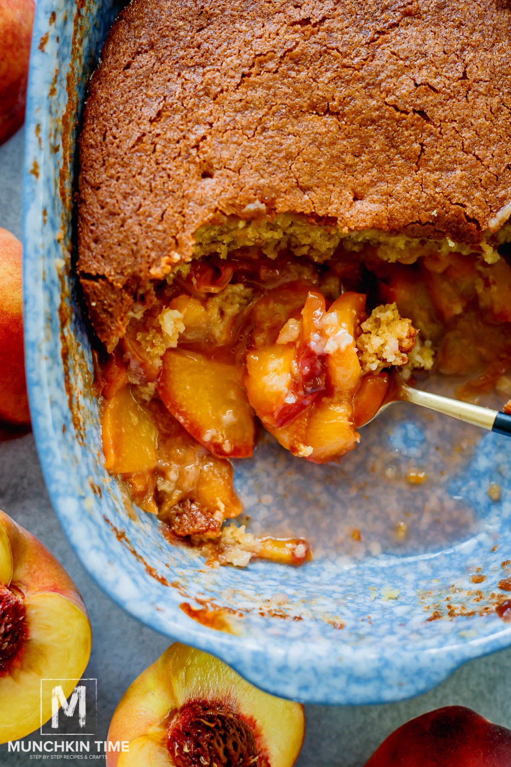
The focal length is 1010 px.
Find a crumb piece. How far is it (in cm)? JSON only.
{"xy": [385, 339], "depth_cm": 35.3}
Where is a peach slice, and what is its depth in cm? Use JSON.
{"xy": [310, 378], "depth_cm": 35.1}
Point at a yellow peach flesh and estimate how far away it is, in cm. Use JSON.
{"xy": [128, 435], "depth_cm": 35.2}
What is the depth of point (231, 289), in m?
0.357
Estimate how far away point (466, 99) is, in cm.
33.1
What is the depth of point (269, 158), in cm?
32.6
